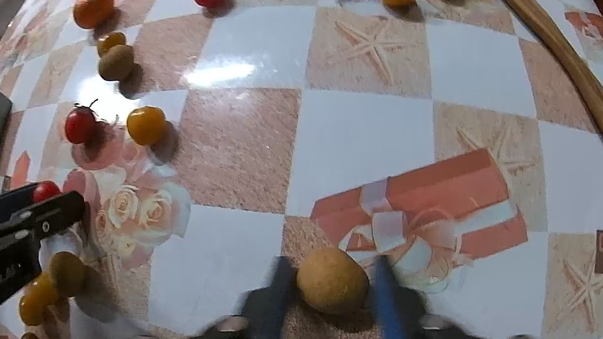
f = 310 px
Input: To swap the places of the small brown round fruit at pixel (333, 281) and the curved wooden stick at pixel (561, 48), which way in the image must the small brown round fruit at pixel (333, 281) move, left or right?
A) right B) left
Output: A
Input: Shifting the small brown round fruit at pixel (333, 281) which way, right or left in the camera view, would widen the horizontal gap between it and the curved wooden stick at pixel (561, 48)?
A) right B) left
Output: B
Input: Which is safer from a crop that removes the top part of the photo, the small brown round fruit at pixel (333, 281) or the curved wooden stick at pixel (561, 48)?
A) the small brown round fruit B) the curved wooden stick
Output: A
